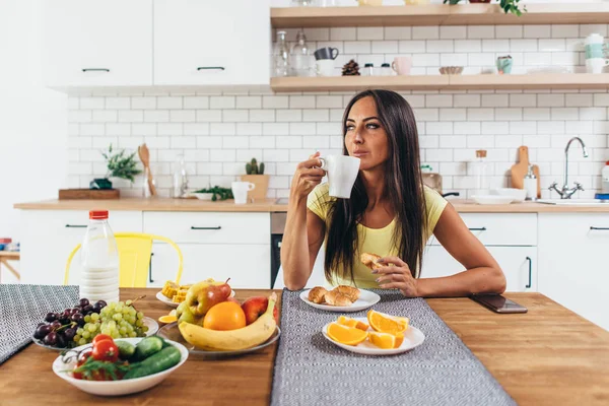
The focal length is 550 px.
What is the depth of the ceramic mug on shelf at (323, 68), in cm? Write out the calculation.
Edge pixels: (315, 67), (334, 67)
Real size ≈ 11.9 cm
Size in the image = 334 - 315 = 19 px
Depth = focal length · real size / size in the image = 550 · 11.9 / 19 = 344.5 cm
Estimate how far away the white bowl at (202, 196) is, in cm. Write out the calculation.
Edge pixels: (193, 194), (213, 194)
Real size ≈ 12.8 cm
Size in the image = 213 - 193 = 20 px
Depth = focal length · real size / size in the image = 550 · 12.8 / 20 = 352.0 cm
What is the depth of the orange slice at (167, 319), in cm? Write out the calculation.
Edge pixels: (158, 320), (176, 318)
Real size ≈ 4.5 cm
Size in the image = √((176 - 158)² + (320 - 318)²) = 18 px
Depth = focal length · real size / size in the image = 550 · 4.5 / 18 = 137.5 cm
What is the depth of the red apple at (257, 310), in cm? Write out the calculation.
Edge pixels: (244, 314), (276, 308)
Real size ≈ 6.7 cm
Size in the image = √((276 - 244)² + (314 - 308)²) = 33 px
Depth = focal length · real size / size in the image = 550 · 6.7 / 33 = 111.7 cm
